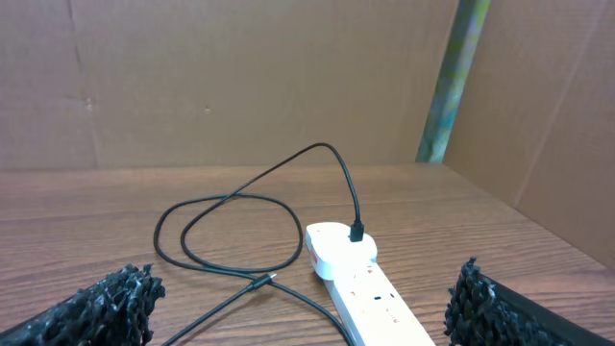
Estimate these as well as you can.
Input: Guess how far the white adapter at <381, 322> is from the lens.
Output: around 27.9 cm
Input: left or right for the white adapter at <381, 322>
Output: right
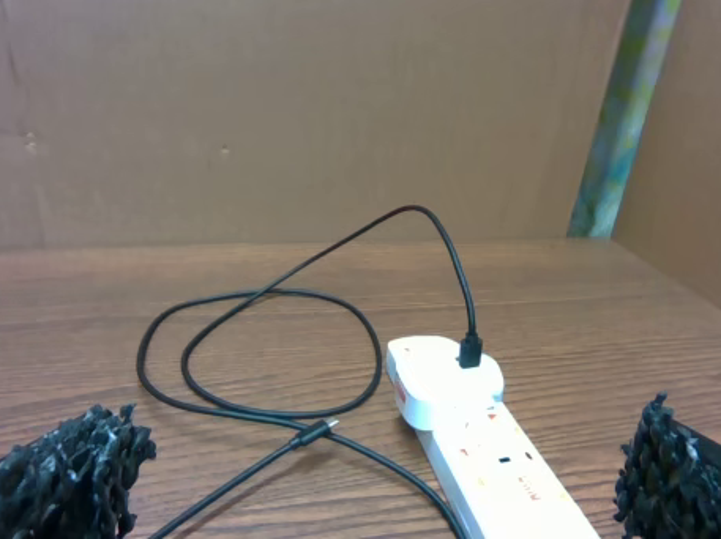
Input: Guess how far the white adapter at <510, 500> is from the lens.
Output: around 27.9 cm
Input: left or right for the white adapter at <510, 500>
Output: right
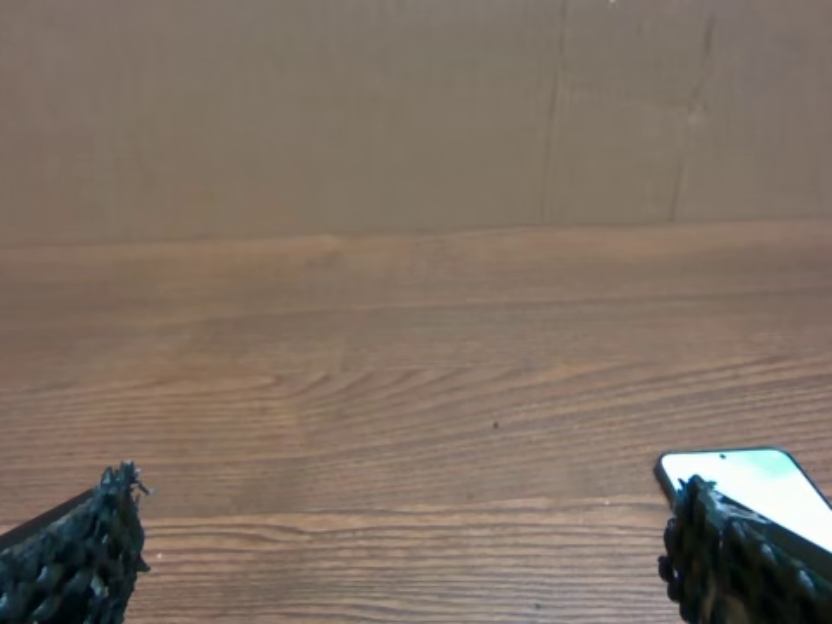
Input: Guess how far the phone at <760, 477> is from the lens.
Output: around 29.9 cm
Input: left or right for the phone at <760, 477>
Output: right
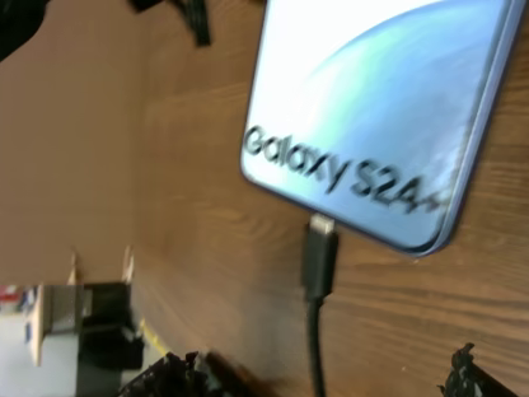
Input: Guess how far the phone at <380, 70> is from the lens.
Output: around 9.7 cm
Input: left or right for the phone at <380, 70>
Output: right
